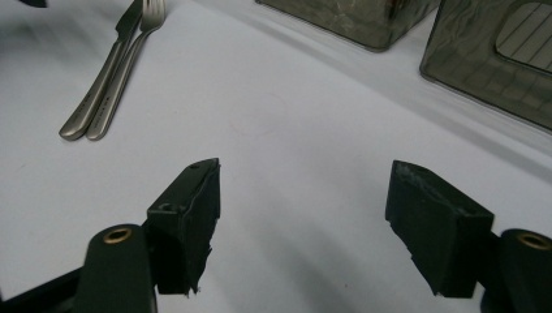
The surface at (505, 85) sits 0.15 m from the camera.
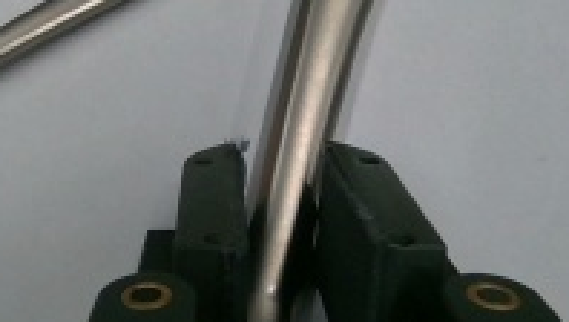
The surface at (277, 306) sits 0.09 m from the camera.
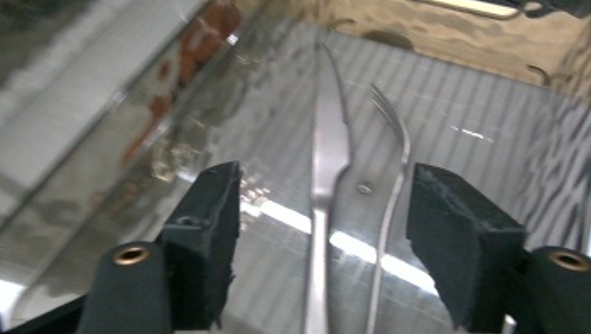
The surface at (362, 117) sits 0.23 m from the camera.
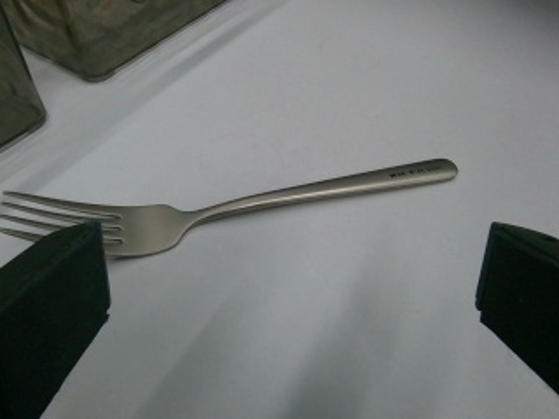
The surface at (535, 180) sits 0.20 m from the camera.
